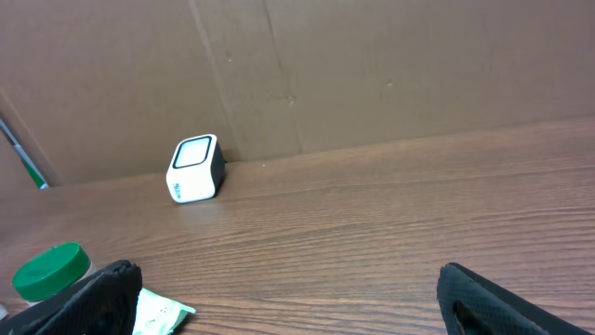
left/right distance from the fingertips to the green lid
The lateral move that lines the hand up with the green lid is 0.258 m to the left.
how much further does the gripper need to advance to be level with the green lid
Ignoring sideways offset, the green lid is ahead of the fingertips along the approach axis by 0.171 m.
